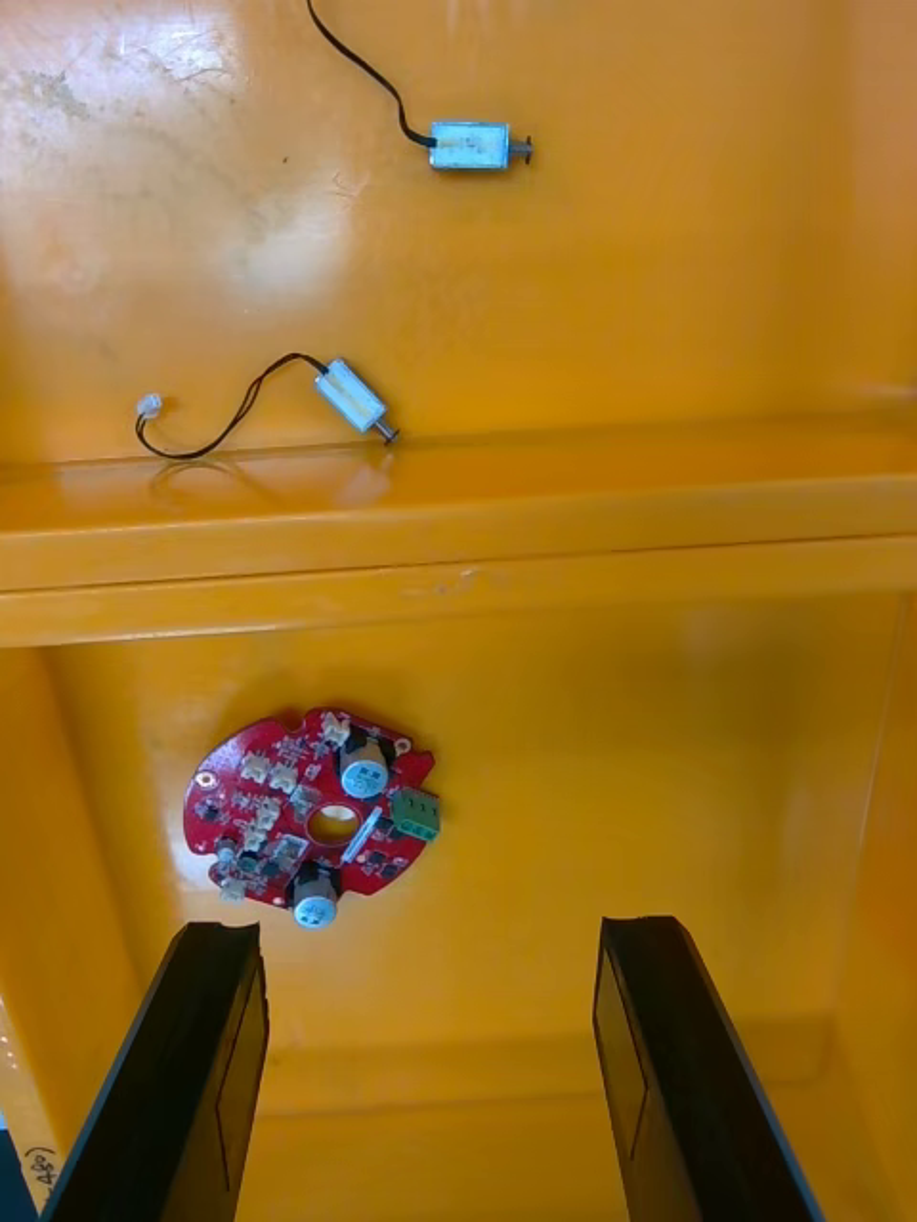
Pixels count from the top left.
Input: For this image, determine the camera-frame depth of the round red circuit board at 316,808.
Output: Its depth is about 27.1cm.
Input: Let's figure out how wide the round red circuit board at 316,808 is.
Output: Maybe 9.5cm.
